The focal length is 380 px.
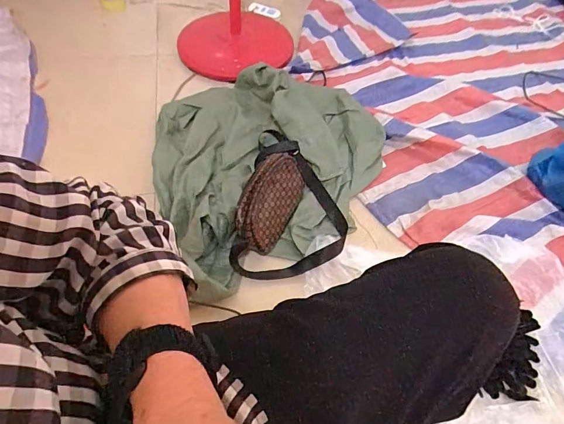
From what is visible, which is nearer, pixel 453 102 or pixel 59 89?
pixel 453 102

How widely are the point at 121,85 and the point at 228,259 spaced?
98.2cm

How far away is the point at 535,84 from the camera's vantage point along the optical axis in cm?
133.6

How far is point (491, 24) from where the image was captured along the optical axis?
1.550 m

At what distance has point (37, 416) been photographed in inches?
6.68

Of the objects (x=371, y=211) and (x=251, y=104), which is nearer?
(x=371, y=211)

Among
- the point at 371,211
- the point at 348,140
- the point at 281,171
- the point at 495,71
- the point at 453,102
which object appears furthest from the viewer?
the point at 495,71

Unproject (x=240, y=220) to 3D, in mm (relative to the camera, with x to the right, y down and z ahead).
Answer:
(-85, 18, 782)

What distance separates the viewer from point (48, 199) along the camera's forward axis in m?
0.243

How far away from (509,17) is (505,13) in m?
0.033

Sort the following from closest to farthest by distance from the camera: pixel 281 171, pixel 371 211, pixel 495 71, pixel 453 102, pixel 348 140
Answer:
pixel 281 171
pixel 371 211
pixel 348 140
pixel 453 102
pixel 495 71

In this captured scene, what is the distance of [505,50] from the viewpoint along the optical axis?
4.837ft

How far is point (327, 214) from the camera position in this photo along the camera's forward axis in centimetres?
93.1

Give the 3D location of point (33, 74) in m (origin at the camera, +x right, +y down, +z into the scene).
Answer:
(-0.888, -0.489, 1.351)

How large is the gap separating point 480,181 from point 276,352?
2.918 ft

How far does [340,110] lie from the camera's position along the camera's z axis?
3.664ft

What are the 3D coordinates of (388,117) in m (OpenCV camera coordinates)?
(0.312, -0.278, 1.113)

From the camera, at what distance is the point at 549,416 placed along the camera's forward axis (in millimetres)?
627

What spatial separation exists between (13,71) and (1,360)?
4.960ft

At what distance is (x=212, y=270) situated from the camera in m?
0.863

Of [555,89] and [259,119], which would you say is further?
[555,89]

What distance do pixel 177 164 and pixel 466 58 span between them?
1142mm

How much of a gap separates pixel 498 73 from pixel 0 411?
1.619 meters
